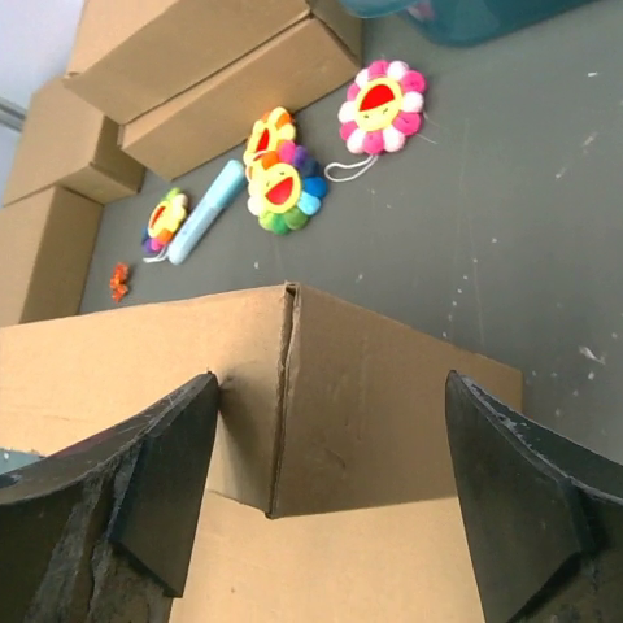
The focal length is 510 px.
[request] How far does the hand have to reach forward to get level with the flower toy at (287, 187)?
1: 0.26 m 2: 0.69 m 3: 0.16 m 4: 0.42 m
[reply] 1
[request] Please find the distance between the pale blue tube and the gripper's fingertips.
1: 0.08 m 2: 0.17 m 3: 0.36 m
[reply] 3
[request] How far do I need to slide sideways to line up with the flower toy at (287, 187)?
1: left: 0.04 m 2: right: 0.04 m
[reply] 1
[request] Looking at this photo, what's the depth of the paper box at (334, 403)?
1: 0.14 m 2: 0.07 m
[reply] 1
